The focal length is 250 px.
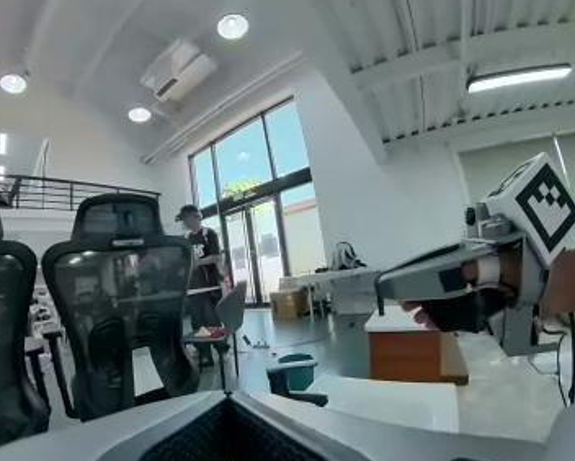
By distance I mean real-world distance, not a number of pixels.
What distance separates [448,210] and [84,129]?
721.4cm

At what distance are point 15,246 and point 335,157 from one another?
4.306 meters

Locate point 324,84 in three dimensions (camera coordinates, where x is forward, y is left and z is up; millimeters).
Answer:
(4354, -740, 2662)

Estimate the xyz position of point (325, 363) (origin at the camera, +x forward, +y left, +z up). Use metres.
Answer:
(1.957, -0.370, -1.130)

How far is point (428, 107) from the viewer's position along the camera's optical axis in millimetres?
2947

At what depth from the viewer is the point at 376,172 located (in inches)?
155.74

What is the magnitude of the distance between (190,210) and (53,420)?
2.156 metres

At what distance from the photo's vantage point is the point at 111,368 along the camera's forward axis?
597mm

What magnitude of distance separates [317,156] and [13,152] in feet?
19.581

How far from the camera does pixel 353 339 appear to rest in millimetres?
2558

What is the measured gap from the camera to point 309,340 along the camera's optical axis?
104.98 inches

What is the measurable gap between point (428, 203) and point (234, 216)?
3.815 metres

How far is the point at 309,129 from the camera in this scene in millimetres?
4438

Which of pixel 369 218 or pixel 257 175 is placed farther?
pixel 257 175

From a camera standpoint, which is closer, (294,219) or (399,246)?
(399,246)

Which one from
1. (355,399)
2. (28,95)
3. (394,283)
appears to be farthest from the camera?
(28,95)

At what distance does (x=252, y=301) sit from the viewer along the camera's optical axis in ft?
16.966

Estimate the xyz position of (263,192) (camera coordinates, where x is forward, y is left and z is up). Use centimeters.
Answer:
(517.7, 48.1, 80.9)

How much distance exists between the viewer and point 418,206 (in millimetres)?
3685

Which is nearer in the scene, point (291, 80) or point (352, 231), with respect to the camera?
point (352, 231)

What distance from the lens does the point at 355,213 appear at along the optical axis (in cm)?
404.5

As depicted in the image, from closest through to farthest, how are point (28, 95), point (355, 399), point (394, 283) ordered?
point (394, 283) → point (355, 399) → point (28, 95)

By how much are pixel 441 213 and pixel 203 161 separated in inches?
203.83
